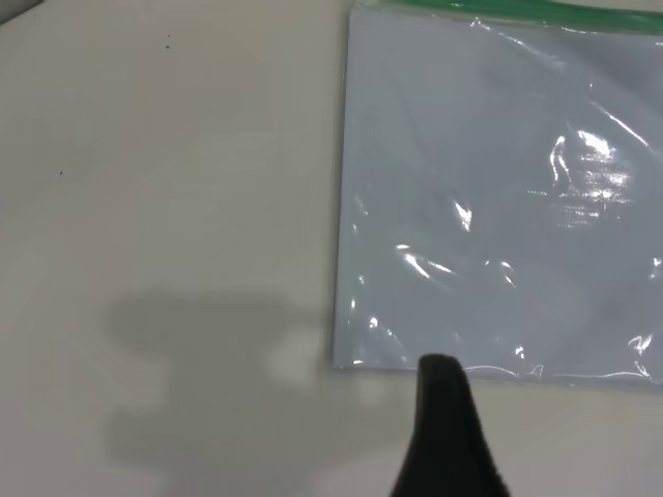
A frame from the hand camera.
Estimate the camera's range to the bag located at (497, 198).
A) 0.386 m
B) 0.610 m
-> A) 0.386 m
What's the as-the-crow-flies distance from the bag located at (497, 198) to the surface at (621, 147)?
A) 0.147 m
B) 0.087 m
-> B) 0.087 m
Looking at this photo, what's the depth of the surface at (394, 376)?
A) 0.070 m
B) 0.043 m
C) 0.115 m
D) 0.189 m
-> C) 0.115 m
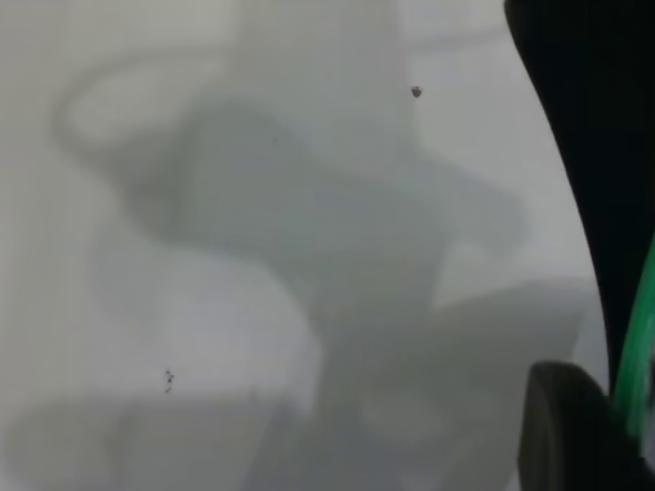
Estimate the camera's range to the surface at (143, 57).
A) 0.282 m
B) 0.094 m
C) 0.490 m
D) 0.163 m
-> A) 0.282 m
What's the as-the-crow-flies distance from the surface at (212, 62) to the surface at (364, 303)?
A) 0.072 m
B) 0.151 m
C) 0.104 m
D) 0.219 m
-> C) 0.104 m
Looking at this photo, what's the depth of the surface at (488, 223)?
A) 0.178 m
B) 0.303 m
-> B) 0.303 m
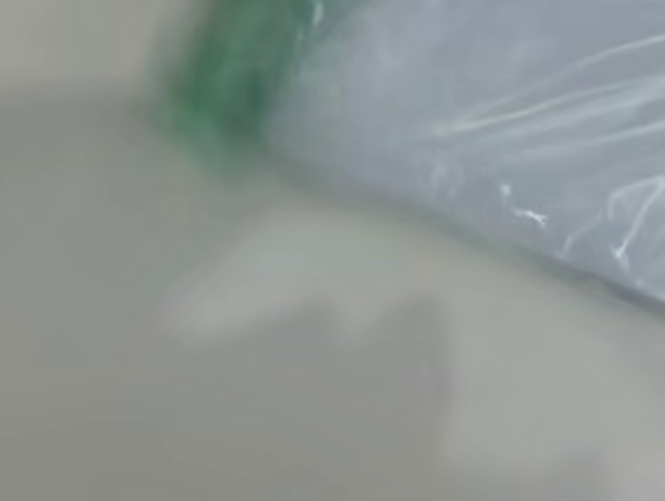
Estimate the camera's range to the surface at (380, 170).
A) 0.549 m
B) 0.252 m
C) 0.115 m
D) 1.198 m
-> B) 0.252 m
What's the as-the-crow-flies distance from the surface at (277, 330) to the surface at (641, 351)?
A) 0.145 m
B) 0.071 m
C) 0.035 m
D) 0.017 m
-> B) 0.071 m
Looking at this photo, what's the depth of the surface at (3, 122)?
A) 0.518 m
B) 0.238 m
C) 0.050 m
D) 0.109 m
-> B) 0.238 m
